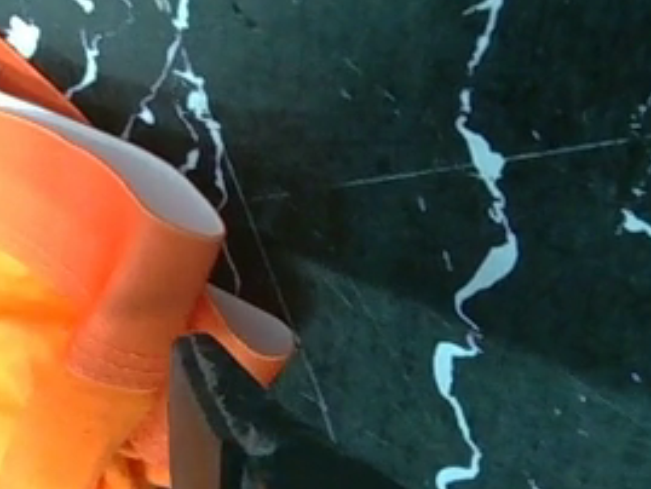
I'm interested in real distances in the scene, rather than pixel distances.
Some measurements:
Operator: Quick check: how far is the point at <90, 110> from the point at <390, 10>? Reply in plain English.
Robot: Somewhere around 56 millimeters.
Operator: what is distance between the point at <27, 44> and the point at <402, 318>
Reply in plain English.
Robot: Straight line: 75 millimeters.
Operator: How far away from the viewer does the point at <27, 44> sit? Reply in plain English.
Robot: The camera is 170 millimeters from the point at <27, 44>.
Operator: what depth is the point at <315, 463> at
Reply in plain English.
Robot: 95 millimeters from the camera.
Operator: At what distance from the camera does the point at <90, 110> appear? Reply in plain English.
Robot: Maybe 172 millimeters.
